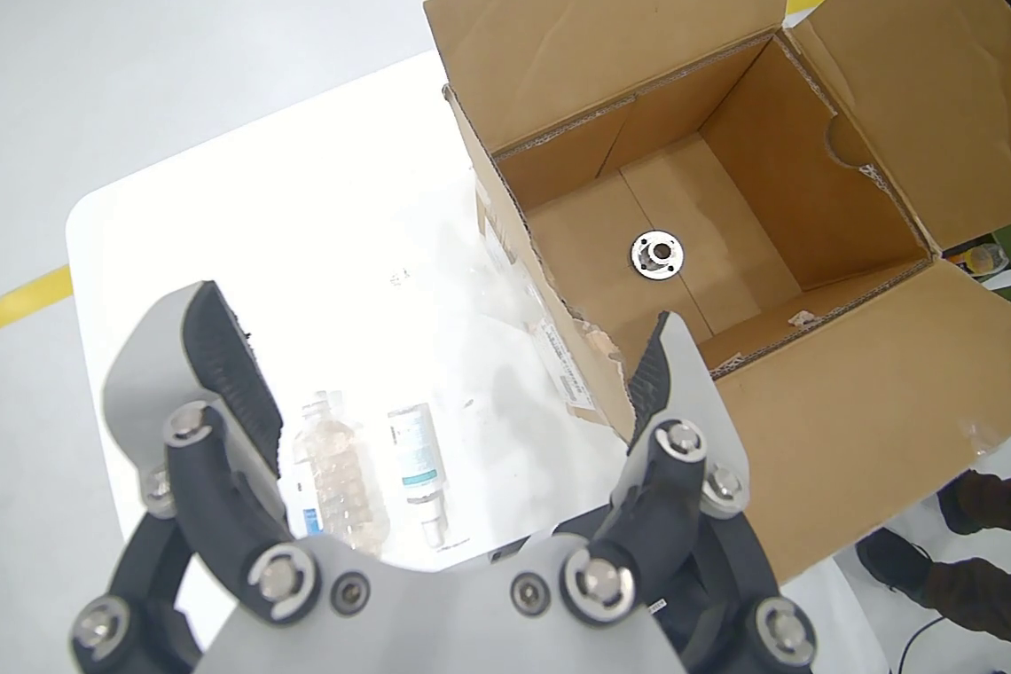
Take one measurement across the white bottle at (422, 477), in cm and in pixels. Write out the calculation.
Physical size ≈ 14.6 cm
Edges: (407, 407), (438, 547)
Size in pixels = √((438 − 407)² + (547 − 407)²) = 143 px
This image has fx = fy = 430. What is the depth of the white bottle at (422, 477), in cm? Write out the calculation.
Depth = focal length × physical size ÷ size in pixels = 430 × 14.6 ÷ 143 = 43.9 cm
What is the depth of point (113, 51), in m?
1.23
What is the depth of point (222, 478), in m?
0.07
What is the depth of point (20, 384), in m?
1.17
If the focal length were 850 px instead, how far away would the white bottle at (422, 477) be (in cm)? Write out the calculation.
Depth = focal length × physical size ÷ size in pixels = 850 × 14.6 ÷ 143 = 86.8 cm
